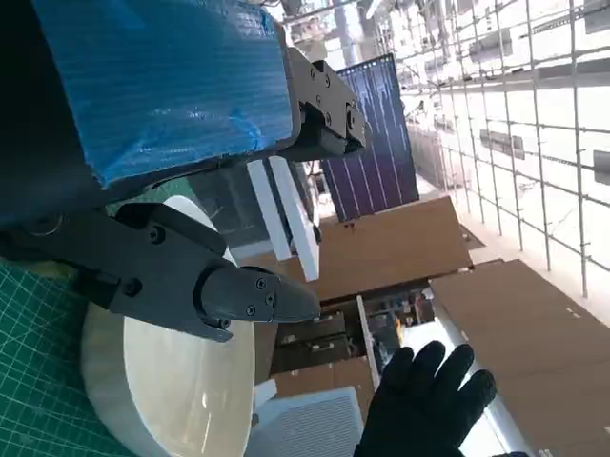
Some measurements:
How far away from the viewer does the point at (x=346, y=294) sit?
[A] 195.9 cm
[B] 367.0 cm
B
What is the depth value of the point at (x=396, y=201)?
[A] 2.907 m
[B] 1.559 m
B
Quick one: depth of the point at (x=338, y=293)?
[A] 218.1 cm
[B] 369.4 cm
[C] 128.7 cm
B
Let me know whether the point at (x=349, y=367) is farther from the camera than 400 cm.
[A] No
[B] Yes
A
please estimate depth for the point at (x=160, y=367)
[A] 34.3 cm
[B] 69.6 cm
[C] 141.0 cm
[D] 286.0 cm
A
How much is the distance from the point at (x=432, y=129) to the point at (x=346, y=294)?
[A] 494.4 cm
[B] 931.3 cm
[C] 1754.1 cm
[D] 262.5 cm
D
